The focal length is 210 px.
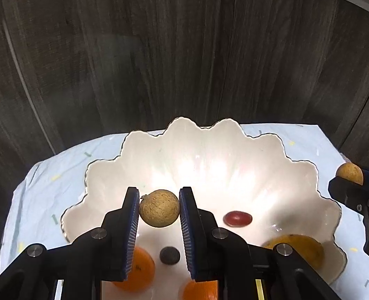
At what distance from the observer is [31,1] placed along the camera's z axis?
16.6cm

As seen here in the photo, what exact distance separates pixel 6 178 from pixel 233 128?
1.240 feet

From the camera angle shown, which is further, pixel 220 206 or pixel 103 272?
pixel 220 206

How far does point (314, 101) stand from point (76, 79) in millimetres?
451

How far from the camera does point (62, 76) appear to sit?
0.270 metres

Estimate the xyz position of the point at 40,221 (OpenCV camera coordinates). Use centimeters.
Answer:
(-17.7, 9.3, 21.3)

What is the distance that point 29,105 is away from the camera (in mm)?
252

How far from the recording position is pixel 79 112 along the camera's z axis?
1.089ft

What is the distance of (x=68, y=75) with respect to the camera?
10.86 inches

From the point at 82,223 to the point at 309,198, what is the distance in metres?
0.246

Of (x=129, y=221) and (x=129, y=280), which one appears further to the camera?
(x=129, y=280)

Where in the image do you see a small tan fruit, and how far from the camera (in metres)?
[159, 208], 0.106 metres

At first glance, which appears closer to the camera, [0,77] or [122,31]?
[0,77]

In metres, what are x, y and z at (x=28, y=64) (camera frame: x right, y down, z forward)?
(-0.209, -0.116, 0.217)

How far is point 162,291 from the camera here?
18.0 centimetres

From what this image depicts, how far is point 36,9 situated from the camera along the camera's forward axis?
0.589ft

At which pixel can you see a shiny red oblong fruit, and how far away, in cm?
(237, 218), 22.8 cm

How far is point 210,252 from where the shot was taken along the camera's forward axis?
7.2 centimetres

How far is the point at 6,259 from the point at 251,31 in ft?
1.911
